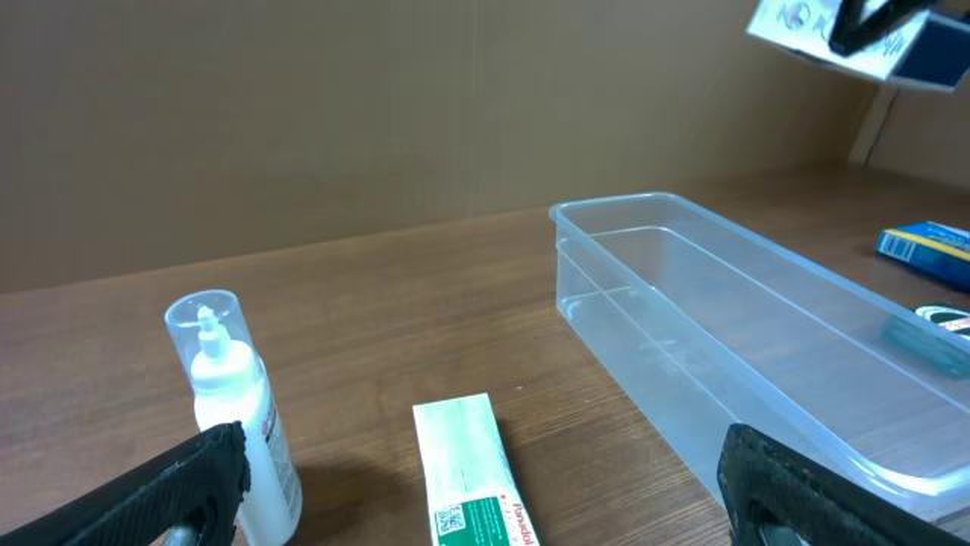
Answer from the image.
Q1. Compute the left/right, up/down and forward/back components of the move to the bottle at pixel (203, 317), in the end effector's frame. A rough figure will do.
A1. Move the gripper 12 centimeters left, 4 centimeters down and 11 centimeters forward.

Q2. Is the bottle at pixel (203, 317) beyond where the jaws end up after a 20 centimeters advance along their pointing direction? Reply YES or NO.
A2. NO

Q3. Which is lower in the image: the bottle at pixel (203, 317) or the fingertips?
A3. In the image, the fingertips appear lower than the bottle at pixel (203, 317).

